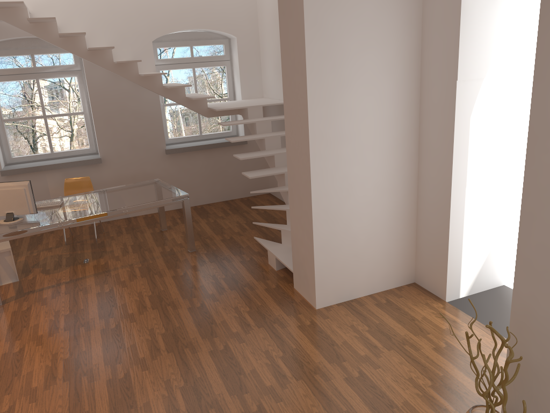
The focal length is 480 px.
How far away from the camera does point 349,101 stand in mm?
4024

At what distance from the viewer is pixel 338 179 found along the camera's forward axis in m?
4.17

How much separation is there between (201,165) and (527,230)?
6.15 meters

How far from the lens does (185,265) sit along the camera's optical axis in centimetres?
558

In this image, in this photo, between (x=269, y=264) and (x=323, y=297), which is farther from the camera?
(x=269, y=264)

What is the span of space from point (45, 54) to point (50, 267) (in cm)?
313

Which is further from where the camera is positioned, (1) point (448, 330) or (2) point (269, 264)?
(2) point (269, 264)

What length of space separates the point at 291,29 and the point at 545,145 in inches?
98.6

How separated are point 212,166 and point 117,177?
1.50 metres

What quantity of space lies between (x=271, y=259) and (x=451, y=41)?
2872mm

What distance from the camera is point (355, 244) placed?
443cm

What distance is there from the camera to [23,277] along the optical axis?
555cm

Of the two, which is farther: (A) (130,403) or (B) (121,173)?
(B) (121,173)

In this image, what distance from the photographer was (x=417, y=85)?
4.24 meters

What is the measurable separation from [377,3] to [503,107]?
55.0 inches

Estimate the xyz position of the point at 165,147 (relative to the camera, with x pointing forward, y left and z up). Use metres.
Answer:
(7.45, 1.71, 0.92)

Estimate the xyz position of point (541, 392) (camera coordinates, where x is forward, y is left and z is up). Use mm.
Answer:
(2175, -1218, -847)

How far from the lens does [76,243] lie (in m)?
6.54

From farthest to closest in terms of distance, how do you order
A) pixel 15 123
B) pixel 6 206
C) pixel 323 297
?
1. pixel 15 123
2. pixel 6 206
3. pixel 323 297

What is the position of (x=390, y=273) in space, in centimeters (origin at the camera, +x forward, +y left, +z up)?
(468, -113, -66)

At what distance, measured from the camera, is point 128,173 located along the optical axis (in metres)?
7.33

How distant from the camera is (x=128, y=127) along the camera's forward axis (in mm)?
7163

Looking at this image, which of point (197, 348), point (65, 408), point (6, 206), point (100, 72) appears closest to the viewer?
point (65, 408)
